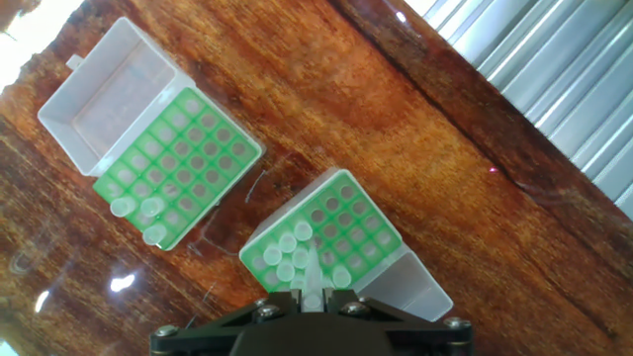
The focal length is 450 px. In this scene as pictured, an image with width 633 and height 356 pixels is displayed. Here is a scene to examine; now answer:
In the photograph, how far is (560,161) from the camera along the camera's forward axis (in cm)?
53.4

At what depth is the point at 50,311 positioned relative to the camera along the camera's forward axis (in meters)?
0.52

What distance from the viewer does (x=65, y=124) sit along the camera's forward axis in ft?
1.44

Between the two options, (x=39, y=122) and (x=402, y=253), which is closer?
(x=402, y=253)

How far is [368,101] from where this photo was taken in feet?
1.70

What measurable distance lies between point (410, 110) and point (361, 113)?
0.190 feet

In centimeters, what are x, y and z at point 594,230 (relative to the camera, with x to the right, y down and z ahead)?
(33.3, 6.9, 54.2)

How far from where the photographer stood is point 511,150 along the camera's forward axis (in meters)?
0.53

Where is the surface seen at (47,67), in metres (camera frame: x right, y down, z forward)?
(-0.302, -0.118, 0.500)

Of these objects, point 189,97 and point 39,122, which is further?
point 39,122

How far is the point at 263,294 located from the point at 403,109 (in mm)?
273

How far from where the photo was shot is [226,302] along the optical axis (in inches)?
20.84

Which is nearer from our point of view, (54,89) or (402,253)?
(402,253)

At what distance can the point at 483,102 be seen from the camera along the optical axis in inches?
20.62

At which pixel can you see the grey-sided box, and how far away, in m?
(345, 214), 0.394 m

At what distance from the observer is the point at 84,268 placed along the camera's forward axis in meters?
0.52

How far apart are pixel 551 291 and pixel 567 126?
0.20m

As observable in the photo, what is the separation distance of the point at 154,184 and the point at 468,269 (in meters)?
0.37
